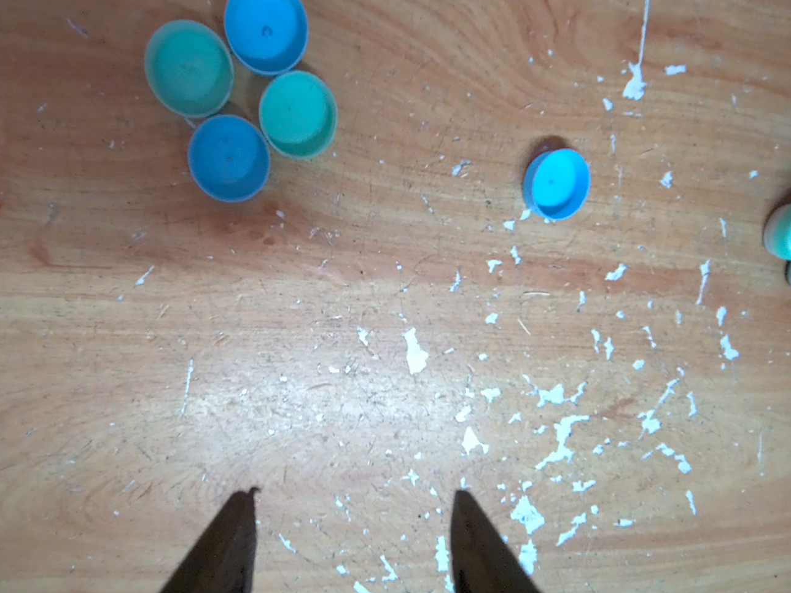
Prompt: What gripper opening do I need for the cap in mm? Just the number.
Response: 30

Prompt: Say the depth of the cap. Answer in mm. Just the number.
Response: 173

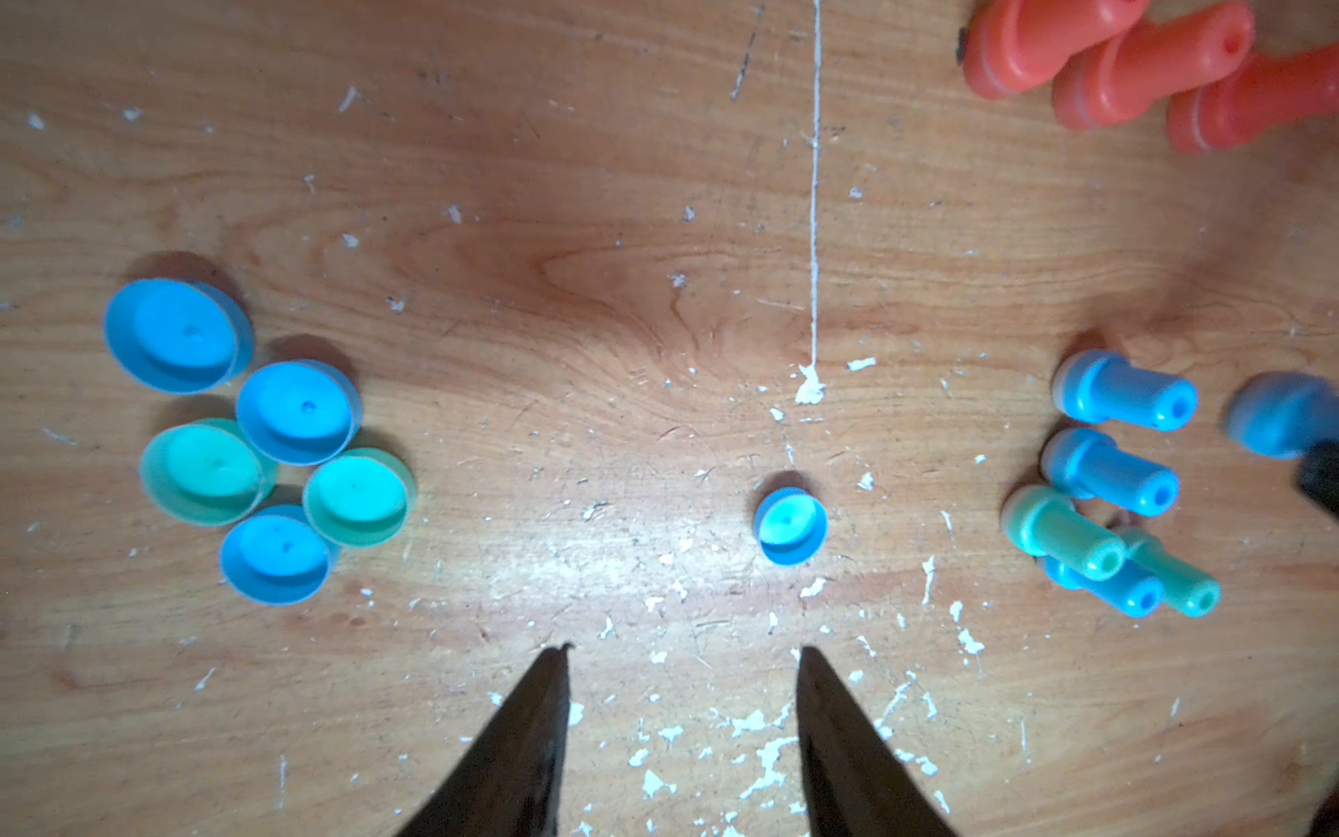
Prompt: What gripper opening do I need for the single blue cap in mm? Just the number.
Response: 27

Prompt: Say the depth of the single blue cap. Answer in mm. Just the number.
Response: 173

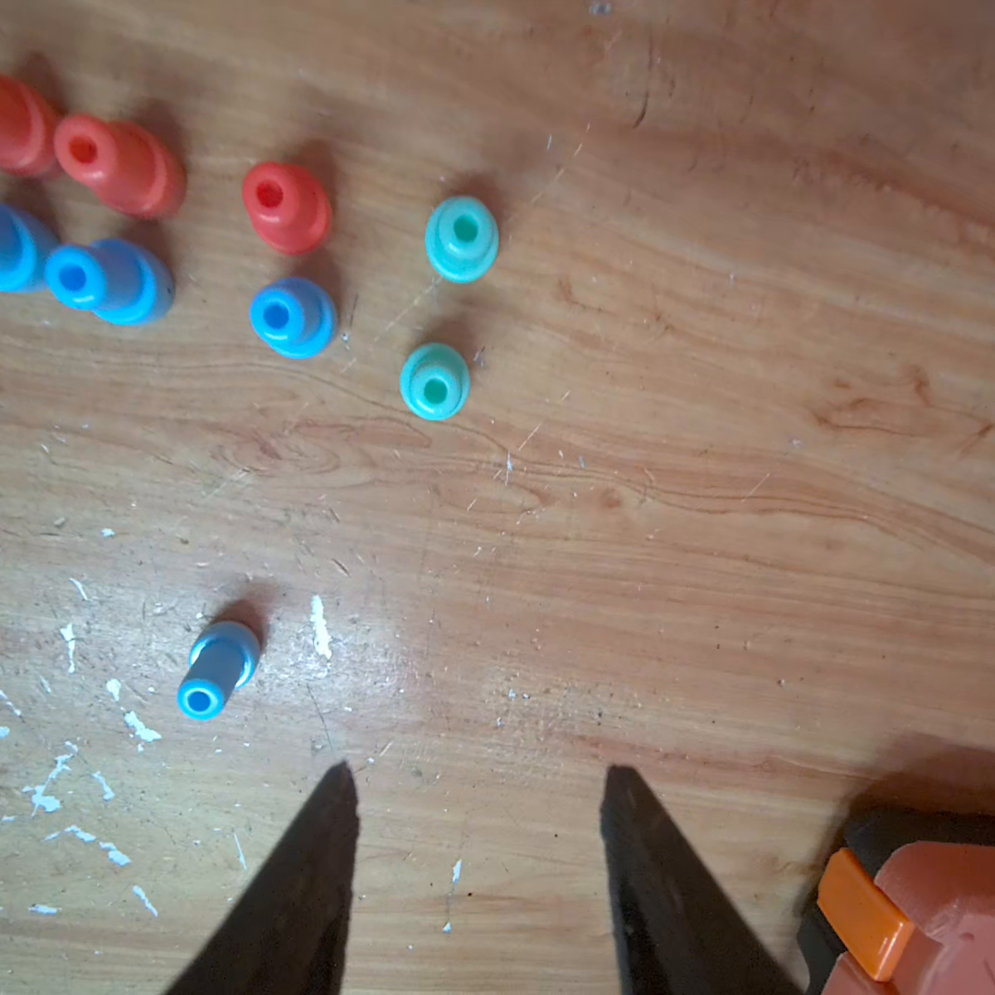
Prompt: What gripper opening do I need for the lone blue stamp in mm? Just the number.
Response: 23

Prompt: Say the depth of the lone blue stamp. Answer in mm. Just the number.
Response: 212

